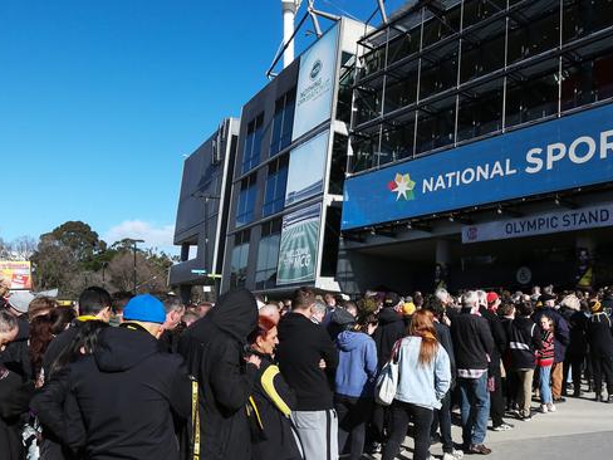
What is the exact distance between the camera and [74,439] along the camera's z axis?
314 centimetres

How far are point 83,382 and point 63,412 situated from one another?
1.05 feet

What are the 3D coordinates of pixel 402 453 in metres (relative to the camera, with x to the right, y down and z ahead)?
(1.20, 2.78, 7.33)

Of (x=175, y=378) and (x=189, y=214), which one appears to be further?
(x=189, y=214)

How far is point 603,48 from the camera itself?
735 inches

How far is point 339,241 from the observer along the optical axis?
2789 cm

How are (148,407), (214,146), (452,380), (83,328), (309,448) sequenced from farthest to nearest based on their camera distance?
(214,146), (452,380), (309,448), (83,328), (148,407)

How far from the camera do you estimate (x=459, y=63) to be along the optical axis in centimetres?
2274

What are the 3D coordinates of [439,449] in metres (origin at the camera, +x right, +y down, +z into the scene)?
(1.68, 2.77, 7.42)

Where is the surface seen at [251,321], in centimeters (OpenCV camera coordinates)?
(-35, 59, 388)

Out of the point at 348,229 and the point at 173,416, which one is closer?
the point at 173,416

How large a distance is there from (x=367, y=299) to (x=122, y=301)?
340 cm

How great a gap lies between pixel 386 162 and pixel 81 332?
2319 centimetres

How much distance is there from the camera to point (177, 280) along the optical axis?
52.5 metres

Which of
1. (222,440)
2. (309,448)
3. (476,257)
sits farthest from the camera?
(476,257)

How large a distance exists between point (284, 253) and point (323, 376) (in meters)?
25.4

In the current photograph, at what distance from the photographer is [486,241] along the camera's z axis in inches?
867

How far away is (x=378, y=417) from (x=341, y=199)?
69.9 feet

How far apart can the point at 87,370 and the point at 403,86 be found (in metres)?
26.2

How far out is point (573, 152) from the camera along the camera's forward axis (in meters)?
17.6

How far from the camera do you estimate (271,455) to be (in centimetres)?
403

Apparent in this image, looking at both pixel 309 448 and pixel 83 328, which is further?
pixel 309 448

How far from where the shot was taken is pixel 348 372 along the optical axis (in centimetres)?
643
